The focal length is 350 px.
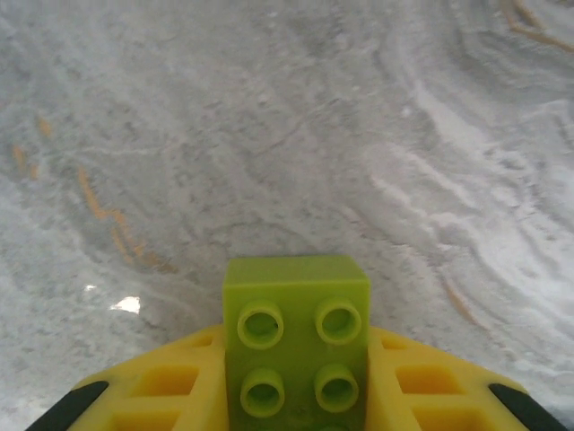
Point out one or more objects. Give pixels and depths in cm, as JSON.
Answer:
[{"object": "lime green brick", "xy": [297, 337], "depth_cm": 7.3}]

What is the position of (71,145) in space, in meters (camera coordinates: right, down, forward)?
(-0.052, -0.017, 0.082)

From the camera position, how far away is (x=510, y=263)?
4.11 inches

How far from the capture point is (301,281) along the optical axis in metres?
0.073

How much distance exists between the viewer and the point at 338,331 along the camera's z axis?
0.242ft

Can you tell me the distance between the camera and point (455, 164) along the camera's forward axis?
0.316 feet

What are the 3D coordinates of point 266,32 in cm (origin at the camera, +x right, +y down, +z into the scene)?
(-0.6, -4.4, 8.4)

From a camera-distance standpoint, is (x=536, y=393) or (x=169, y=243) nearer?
(x=169, y=243)

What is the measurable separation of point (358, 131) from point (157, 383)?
73mm

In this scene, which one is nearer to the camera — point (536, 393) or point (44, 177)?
point (44, 177)

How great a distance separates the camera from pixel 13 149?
0.263 ft

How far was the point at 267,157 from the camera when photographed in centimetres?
8.9

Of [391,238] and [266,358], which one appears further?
[391,238]

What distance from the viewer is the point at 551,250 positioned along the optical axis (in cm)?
10.6

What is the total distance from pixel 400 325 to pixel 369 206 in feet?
0.122

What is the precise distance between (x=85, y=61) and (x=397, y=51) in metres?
0.075

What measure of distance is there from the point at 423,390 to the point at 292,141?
2.45 inches

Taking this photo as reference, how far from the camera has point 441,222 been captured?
99mm
